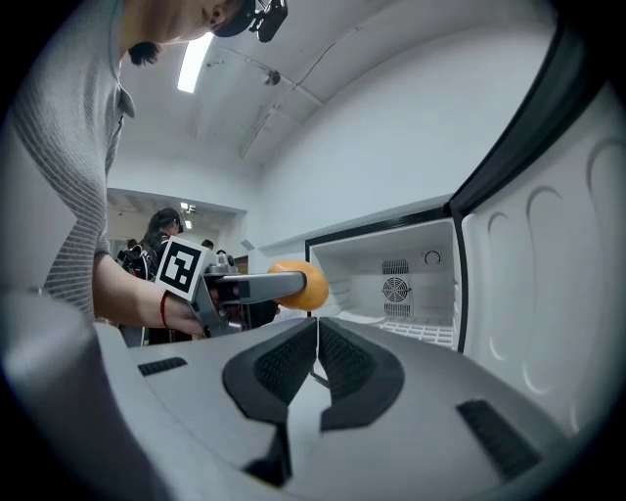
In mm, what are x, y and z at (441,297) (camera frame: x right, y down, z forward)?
(368, 154, 340)

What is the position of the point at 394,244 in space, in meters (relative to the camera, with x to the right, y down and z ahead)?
(0.220, -0.003, 0.380)

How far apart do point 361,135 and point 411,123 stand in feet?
1.403

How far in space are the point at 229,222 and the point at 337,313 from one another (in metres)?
4.308

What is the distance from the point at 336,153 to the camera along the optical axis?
1.267 meters

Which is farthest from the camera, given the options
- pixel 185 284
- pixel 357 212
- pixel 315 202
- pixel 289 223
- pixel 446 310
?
pixel 289 223

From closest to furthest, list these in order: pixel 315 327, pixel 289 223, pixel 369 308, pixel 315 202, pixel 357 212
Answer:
pixel 315 327, pixel 369 308, pixel 357 212, pixel 315 202, pixel 289 223

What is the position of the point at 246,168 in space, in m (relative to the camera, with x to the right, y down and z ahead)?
(-1.369, -1.538, 2.633)

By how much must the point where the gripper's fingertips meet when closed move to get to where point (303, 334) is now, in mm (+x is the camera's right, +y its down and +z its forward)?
(-1, 6, -17)

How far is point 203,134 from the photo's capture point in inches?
74.69

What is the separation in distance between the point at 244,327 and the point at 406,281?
18.21 inches

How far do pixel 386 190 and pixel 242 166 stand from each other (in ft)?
9.242

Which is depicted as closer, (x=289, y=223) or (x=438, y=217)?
(x=438, y=217)

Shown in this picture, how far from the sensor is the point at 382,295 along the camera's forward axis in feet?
1.574

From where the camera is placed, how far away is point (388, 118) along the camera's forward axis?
869mm

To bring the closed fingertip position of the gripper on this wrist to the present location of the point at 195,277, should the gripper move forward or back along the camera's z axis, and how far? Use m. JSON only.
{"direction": "forward", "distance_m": 0.027}

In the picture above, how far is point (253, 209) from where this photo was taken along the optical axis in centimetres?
264.2

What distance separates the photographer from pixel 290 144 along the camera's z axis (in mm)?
1991

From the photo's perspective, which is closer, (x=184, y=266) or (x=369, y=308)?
(x=184, y=266)

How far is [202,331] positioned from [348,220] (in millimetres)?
1107

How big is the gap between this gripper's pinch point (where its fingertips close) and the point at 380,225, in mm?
264

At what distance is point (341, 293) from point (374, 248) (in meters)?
0.212

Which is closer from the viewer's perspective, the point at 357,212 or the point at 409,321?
the point at 409,321

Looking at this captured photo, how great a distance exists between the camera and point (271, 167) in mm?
2427

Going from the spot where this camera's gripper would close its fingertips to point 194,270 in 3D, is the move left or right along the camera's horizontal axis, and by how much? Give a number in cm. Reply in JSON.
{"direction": "left", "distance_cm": 12.7}

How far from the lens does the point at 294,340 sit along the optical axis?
80 millimetres

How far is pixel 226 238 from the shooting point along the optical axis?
3.979 meters
